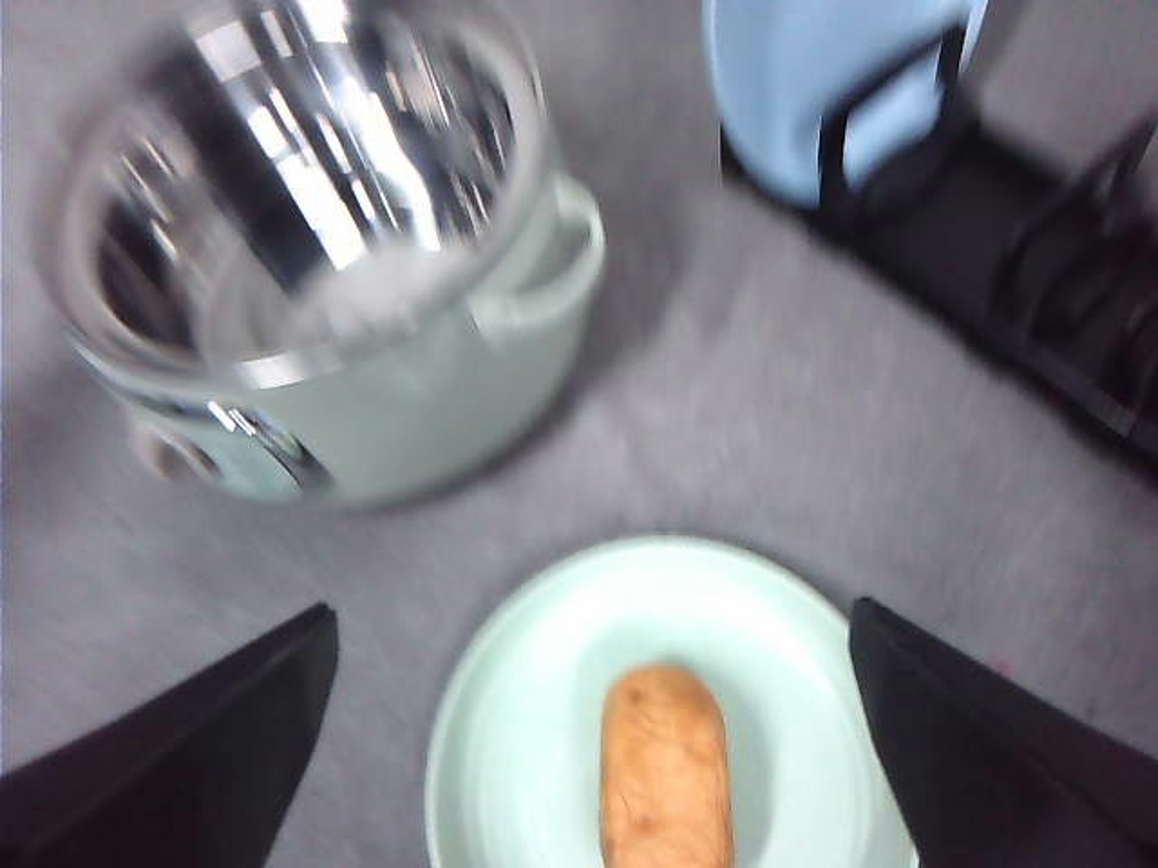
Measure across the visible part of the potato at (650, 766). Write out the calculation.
True size ≈ 4.7 cm
Edges: (601, 766), (726, 766)
Size in the image = 726 − 601 = 125 px
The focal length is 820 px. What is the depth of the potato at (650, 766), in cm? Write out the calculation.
Depth = focal length × true size / size in the image = 820 × 4.7 / 125 = 30.8 cm
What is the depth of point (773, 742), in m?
0.348
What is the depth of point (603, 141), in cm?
54.2
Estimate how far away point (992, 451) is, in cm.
40.4
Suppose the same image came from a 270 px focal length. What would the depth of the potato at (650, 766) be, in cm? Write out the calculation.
Depth = focal length × true size / size in the image = 270 × 4.7 / 125 = 10.2 cm
